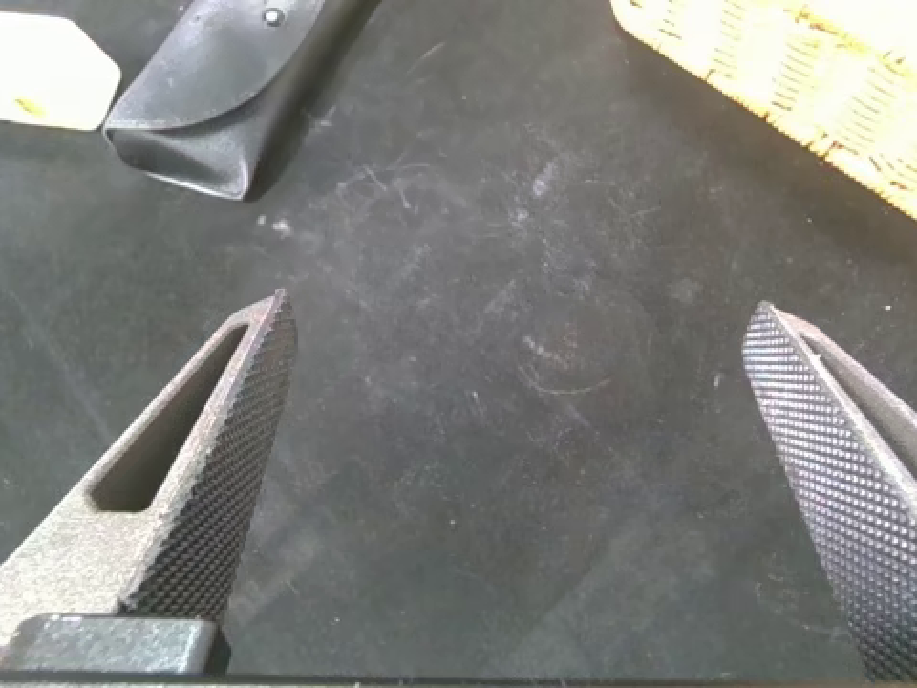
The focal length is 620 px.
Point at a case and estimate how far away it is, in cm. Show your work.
Location: (220, 98)
Edge pixels: (170, 33), (292, 111)
Span in pixels = √((292 - 170)² + (111 - 33)²) = 145 px
Physical span ≈ 7.0 cm
Distance = focal length × physical span / span in pixels = 620 × 7.0 / 145 = 29.9 cm
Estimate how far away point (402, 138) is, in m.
0.304
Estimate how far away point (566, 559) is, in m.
0.241
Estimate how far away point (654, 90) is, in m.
0.287
